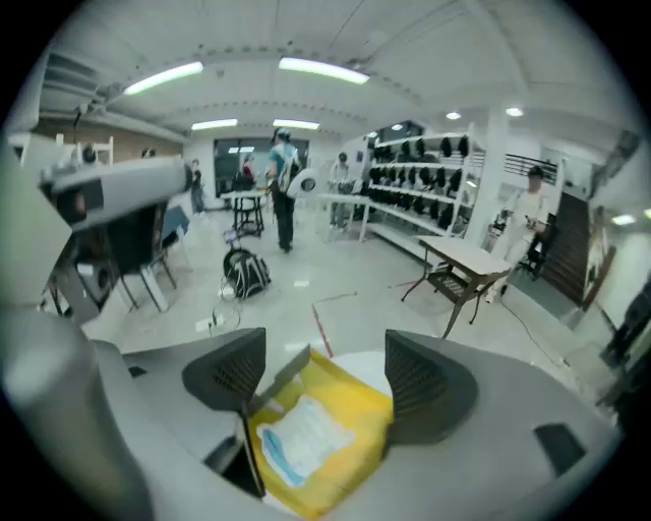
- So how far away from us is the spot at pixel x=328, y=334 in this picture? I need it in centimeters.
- Its depth is about 105.0 centimeters.
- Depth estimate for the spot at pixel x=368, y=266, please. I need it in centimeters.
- That's 200.4 centimeters.
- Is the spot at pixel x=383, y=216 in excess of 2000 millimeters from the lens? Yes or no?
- Yes.
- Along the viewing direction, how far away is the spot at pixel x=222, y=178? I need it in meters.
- Somewhere near 4.444 meters.
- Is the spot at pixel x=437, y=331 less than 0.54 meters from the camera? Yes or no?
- No.
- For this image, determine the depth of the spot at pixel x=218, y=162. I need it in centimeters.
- Maybe 416.2 centimeters.
